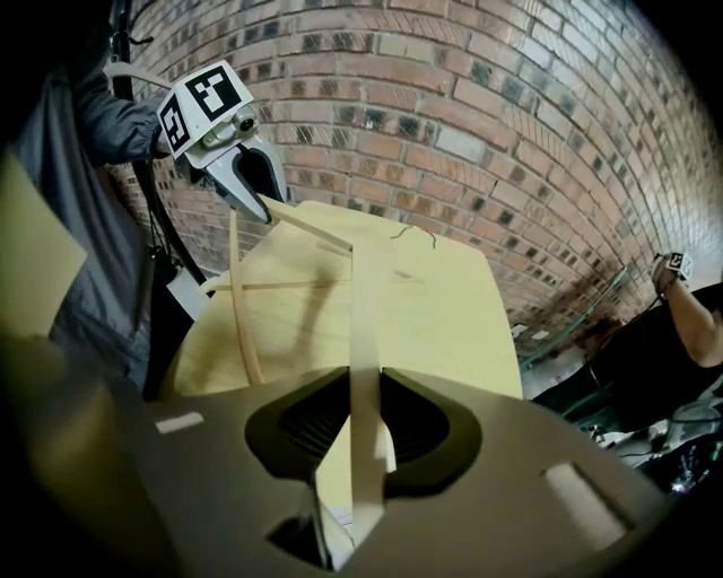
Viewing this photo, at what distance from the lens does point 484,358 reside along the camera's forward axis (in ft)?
0.853

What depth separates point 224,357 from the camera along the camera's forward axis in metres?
0.197

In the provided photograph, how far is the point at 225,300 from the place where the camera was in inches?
9.75

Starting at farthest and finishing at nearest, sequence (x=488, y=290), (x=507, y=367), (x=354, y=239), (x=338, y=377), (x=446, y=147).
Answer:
1. (x=488, y=290)
2. (x=446, y=147)
3. (x=507, y=367)
4. (x=354, y=239)
5. (x=338, y=377)

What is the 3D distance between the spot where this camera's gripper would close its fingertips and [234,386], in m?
0.198

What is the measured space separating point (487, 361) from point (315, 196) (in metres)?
0.598

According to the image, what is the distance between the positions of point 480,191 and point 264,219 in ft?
1.603

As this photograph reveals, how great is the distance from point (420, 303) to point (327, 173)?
41.6 cm

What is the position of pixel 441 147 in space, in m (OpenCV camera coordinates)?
(0.181, -0.316, 0.315)

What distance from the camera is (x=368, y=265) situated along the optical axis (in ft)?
0.441

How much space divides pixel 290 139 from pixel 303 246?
0.314 m

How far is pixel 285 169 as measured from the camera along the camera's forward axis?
428 millimetres

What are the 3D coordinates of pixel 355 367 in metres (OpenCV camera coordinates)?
(-0.005, 0.054, 0.104)

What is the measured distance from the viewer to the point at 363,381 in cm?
10.1

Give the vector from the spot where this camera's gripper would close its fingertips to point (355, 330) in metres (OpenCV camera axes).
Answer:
(0.002, -0.021, 0.007)

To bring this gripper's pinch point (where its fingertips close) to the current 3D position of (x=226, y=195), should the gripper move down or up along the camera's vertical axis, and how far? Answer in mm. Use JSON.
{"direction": "up", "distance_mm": 154}

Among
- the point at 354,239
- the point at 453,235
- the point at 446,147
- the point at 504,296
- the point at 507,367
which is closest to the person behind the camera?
the point at 354,239

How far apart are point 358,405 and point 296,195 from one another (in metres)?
0.573

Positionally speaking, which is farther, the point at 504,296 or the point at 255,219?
the point at 504,296

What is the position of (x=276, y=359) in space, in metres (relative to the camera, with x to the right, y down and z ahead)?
(-0.121, 0.106, 0.213)

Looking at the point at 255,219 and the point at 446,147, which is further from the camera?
the point at 446,147

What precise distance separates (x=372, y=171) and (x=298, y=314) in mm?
389

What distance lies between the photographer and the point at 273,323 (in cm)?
24.4

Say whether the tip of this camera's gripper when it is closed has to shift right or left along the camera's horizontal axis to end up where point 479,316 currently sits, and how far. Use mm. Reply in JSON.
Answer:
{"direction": "right", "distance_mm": 253}

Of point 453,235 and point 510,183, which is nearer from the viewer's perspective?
point 510,183

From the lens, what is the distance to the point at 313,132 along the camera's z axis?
341 millimetres

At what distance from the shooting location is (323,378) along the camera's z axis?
83mm
